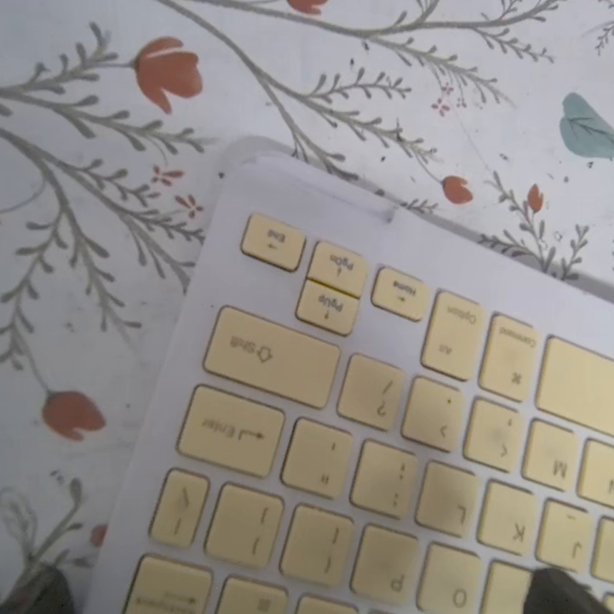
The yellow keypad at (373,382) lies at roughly 105 millimetres from the camera.
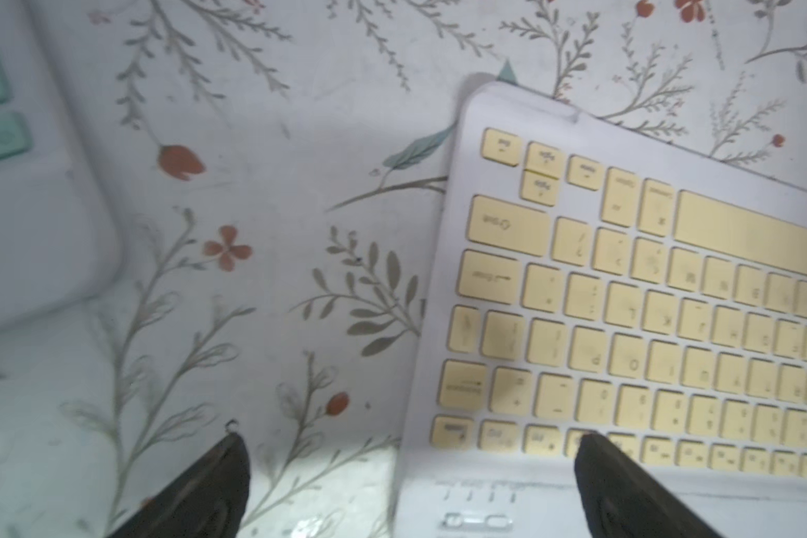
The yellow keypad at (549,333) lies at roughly 118 millimetres from the camera.
